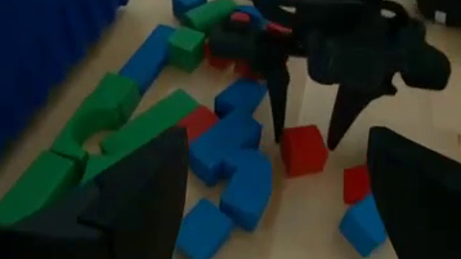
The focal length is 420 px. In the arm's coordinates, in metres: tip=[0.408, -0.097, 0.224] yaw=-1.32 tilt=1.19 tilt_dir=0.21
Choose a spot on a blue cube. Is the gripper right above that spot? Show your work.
Blue cube: at (362, 226)
Where the gripper would land: below the picture
Error right in the picture ≈ 0.092 m
Error up in the picture ≈ 0.080 m
Picture right, in the arm's axes = (cos(yaw), sin(yaw)) = (cos(-1.32), sin(-1.32)) = (0.248, -0.969)
Picture up, in the arm's axes = (-sin(yaw), cos(yaw)) = (0.969, 0.248)
Move = error right × picture right + error up × picture up = 0.092 × (0.248, -0.969) + 0.080 × (0.969, 0.248) = (0.100, -0.069) m
Goal = tip + move = (0.408, -0.097) + (0.100, -0.069) = (0.508, -0.166) m
Distance to move = √(0.100² + (-0.069)²) = 0.121 m
Lined up (within 0.02 m)? 0.121 ≥ 0.02, so no
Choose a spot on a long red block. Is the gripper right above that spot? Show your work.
Long red block: at (202, 117)
Where the gripper would land: below the picture
Error right in the picture ≈ -0.029 m
Error up in the picture ≈ 0.183 m
Picture right, in the arm's axes = (cos(yaw), sin(yaw)) = (cos(-1.32), sin(-1.32)) = (0.248, -0.969)
Picture up, in the arm's axes = (-sin(yaw), cos(yaw)) = (0.969, 0.248)
Move = error right × picture right + error up × picture up = -0.029 × (0.248, -0.969) + 0.183 × (0.969, 0.248) = (0.170, 0.073) m
Goal = tip + move = (0.408, -0.097) + (0.170, 0.073) = (0.578, -0.024) m
Distance to move = √(0.170² + 0.073²) = 0.185 m
Lined up (within 0.02 m)? 0.185 ≥ 0.02, so no
